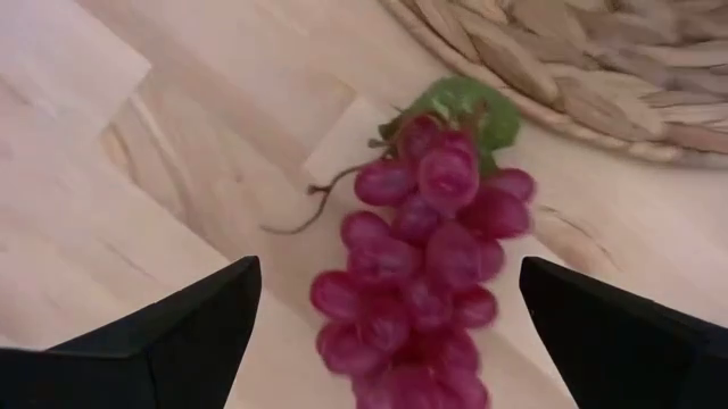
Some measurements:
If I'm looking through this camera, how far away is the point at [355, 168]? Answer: 15.6 centimeters.
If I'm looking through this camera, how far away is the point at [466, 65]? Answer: 14.7 centimeters.
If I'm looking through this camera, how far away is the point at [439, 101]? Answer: 14.4 centimeters.
